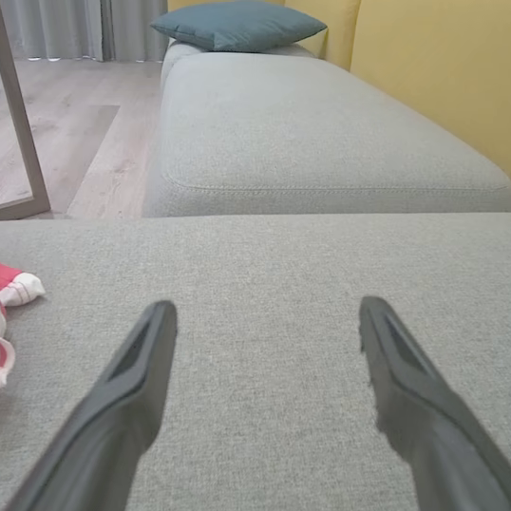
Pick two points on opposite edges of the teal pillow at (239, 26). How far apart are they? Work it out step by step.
Real size ≈ 66.1 cm
Edge pixels: (151, 26), (326, 26)
Apparent size = 326 - 151 = 175 px
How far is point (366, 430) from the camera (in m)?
0.233
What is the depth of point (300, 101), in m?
0.901
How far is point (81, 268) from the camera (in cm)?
35.5
